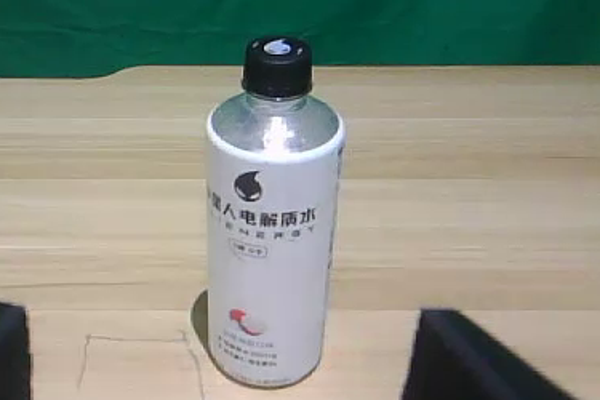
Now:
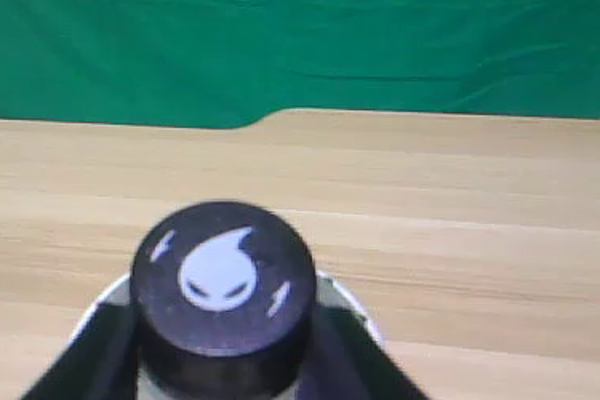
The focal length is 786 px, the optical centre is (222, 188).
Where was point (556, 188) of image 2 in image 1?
[328, 100]
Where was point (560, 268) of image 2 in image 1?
hidden
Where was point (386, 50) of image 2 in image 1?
hidden
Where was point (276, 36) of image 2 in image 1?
[119, 59]
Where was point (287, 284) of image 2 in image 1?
moved
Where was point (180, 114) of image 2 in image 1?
hidden
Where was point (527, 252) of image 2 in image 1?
hidden
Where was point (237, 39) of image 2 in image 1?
[86, 62]
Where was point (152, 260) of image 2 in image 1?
moved
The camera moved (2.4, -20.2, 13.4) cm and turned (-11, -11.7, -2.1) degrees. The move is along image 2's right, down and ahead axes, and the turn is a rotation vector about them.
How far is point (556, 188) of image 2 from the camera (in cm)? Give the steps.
In image 1: (328, 100)
Lens distortion: small
Corrected for the turn = (328, 100) rotated by (11, 11.7, 2.1) degrees = (514, -60)
Disparity in y = -60 − 188 = -248 px
Pixels from centre = -60 − 188 = -248 px
Depth = (focal length × move down − pixels from centre × move ahead) / disparity = (786 × (-20.2) − (-248) × 13.4) / (-248) = (-15877.2 − (-3323.2)) / (-248) = -12554 / (-248) = 50.6 cm
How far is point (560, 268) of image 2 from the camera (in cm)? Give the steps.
In image 1: hidden, so can't triangulate
Depth ≈ 46.3 cm
